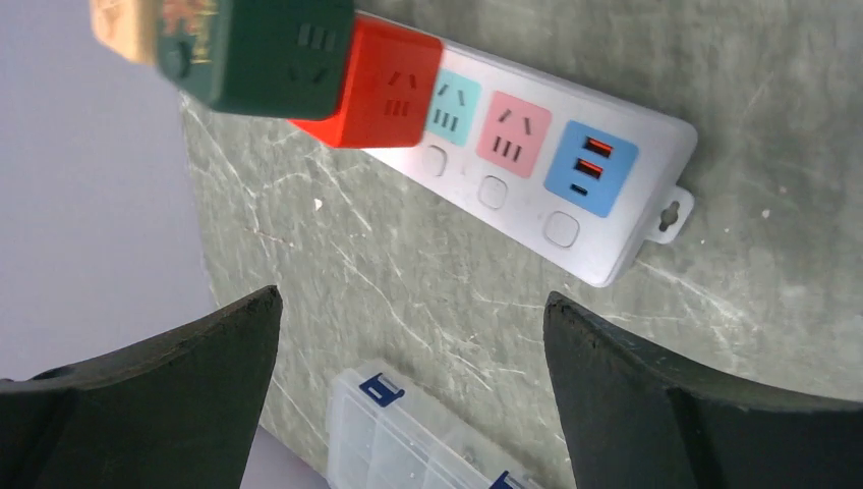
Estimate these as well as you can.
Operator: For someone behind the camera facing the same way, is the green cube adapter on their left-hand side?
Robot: yes
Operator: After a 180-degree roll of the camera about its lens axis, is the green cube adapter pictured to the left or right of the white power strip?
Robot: right
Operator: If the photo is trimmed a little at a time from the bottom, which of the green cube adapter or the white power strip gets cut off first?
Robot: the white power strip
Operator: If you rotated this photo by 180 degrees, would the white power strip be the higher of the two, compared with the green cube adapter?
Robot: yes
